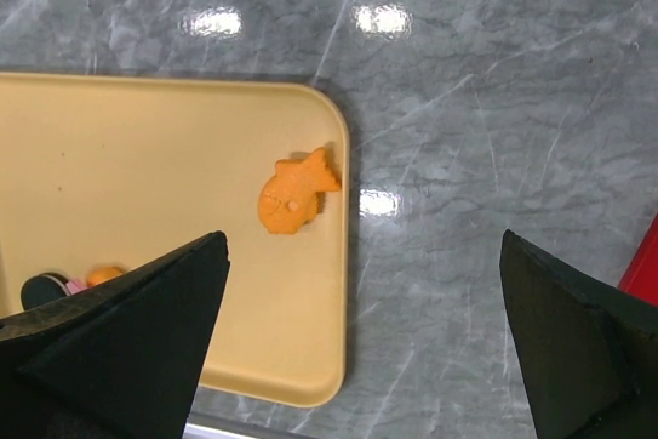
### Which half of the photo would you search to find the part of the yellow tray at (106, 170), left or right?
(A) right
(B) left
(B)

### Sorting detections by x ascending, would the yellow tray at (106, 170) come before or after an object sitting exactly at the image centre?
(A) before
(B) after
(A)

